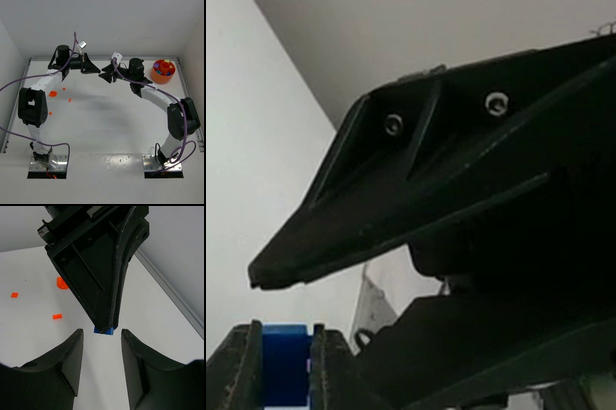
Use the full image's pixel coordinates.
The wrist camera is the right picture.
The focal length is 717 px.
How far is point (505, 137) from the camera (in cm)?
15.7
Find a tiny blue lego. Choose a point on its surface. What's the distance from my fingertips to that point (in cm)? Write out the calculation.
Where the fingertips would meet: pixel (287, 343), depth ~ 14.9 cm
Tiny blue lego: pixel (283, 363), depth ~ 14.3 cm
Ahead = object depth - fingertip depth = 14.3 - 14.9 = -0.6 cm
Right of the fingertips ~ -0.1 cm
Down from the fingertips ~ 0.3 cm
Total distance = sqrt(ahead**2 + right**2 + down**2) = sqrt((-0.6)**2 + (-0.1)**2 + 0.3**2) = 0.7 cm
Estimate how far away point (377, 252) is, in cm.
15.5
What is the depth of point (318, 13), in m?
0.78
